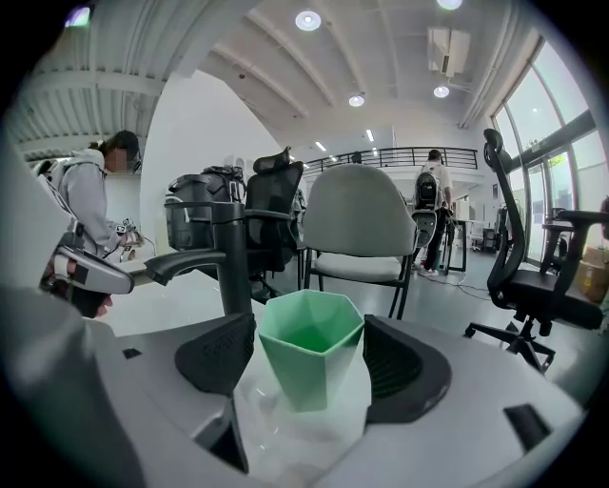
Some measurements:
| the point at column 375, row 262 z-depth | 25 in |
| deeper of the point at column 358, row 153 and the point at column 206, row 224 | the point at column 358, row 153 |
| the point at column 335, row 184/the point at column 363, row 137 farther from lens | the point at column 363, row 137 |
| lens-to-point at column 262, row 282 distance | 34 in |
